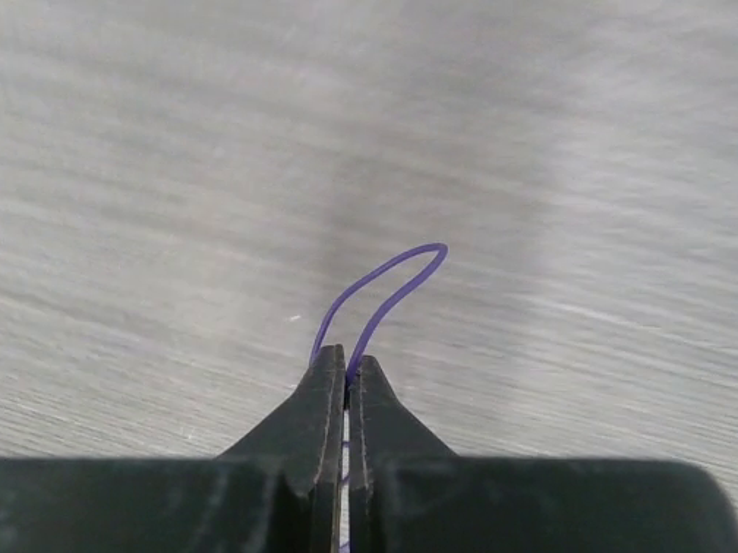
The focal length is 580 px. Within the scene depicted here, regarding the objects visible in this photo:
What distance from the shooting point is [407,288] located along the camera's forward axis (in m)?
0.200

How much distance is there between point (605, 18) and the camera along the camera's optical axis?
18.3 centimetres

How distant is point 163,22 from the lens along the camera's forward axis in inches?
7.60

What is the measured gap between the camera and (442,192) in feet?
0.638

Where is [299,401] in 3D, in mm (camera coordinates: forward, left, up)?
(106, 13, -23)

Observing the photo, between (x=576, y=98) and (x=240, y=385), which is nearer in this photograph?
(x=576, y=98)

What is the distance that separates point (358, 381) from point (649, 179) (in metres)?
0.128

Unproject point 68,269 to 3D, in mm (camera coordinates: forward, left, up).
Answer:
(208, 111, 2)

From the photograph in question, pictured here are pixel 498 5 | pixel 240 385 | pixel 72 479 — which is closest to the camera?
pixel 72 479

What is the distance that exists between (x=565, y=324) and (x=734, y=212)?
0.211 feet

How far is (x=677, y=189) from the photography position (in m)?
0.189

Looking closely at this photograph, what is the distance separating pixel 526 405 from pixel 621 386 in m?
0.033

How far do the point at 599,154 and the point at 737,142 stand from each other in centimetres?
4.3

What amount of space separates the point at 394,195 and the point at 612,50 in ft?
0.270

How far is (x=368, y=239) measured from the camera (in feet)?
0.651

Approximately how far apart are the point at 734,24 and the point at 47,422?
27.6 cm

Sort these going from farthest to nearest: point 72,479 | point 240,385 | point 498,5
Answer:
point 240,385 > point 498,5 > point 72,479

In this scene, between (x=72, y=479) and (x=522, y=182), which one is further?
(x=522, y=182)

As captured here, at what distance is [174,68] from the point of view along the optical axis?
195 mm

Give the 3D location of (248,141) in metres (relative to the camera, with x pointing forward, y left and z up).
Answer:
(0.197, 0.041, 0.046)

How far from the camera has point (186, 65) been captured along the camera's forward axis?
0.195 meters

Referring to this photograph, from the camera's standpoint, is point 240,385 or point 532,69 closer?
point 532,69

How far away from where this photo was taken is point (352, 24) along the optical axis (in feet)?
0.620
